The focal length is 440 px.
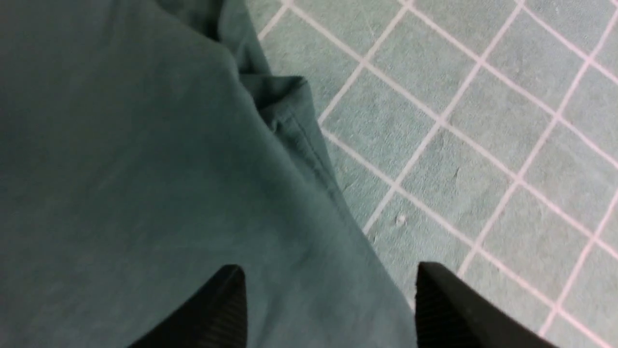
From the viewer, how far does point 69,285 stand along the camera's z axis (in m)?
0.18

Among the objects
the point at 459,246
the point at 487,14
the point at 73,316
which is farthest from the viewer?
the point at 487,14

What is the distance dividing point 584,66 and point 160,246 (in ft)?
0.76

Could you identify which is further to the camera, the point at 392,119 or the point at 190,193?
the point at 392,119

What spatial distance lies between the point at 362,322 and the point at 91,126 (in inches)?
5.69

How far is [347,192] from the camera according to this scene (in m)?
0.21

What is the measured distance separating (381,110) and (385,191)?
4.0 cm

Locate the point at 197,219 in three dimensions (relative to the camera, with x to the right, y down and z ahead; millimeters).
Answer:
(-53, 16, 191)

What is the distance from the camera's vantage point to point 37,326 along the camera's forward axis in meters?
0.18

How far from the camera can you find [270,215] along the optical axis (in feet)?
0.64

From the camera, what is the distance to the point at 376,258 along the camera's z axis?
201mm

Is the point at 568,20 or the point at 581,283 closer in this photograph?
the point at 581,283

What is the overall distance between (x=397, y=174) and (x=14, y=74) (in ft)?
0.57

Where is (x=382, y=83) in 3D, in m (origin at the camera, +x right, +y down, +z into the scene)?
(0.032, -0.049, 0.218)

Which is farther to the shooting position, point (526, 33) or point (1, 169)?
point (526, 33)

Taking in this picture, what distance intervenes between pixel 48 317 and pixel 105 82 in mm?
101

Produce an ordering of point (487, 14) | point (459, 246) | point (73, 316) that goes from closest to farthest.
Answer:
point (73, 316), point (459, 246), point (487, 14)

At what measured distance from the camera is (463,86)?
223 mm

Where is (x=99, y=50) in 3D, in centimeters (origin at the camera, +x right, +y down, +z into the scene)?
(-9.7, -5.8, 19.4)

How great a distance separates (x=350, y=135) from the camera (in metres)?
0.21

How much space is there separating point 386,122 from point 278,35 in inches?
2.67

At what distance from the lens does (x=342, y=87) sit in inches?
8.46

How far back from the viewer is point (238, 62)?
20.2 centimetres
